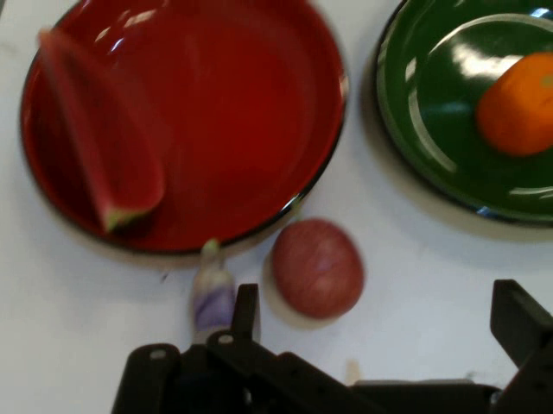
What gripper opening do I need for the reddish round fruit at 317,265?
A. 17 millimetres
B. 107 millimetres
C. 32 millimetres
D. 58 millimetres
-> D
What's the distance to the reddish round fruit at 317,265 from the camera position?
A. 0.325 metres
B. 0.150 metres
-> A
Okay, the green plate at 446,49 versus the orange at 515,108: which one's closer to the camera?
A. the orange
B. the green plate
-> A
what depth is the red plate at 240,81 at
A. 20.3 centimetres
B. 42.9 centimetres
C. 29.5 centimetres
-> B
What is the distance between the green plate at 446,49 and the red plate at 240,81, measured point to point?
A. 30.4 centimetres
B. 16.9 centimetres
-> B
